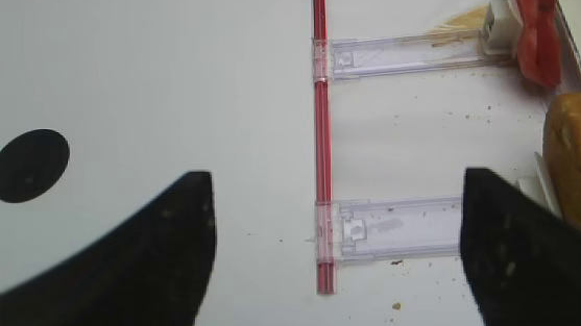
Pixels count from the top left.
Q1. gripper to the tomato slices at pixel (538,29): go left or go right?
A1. Right, I think.

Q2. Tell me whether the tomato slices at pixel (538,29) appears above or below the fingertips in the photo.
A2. The tomato slices at pixel (538,29) appears above the fingertips in the photo.

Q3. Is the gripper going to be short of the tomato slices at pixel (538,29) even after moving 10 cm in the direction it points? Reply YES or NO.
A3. YES

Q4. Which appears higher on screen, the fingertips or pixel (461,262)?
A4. In the image, the fingertips appear higher than pixel (461,262).

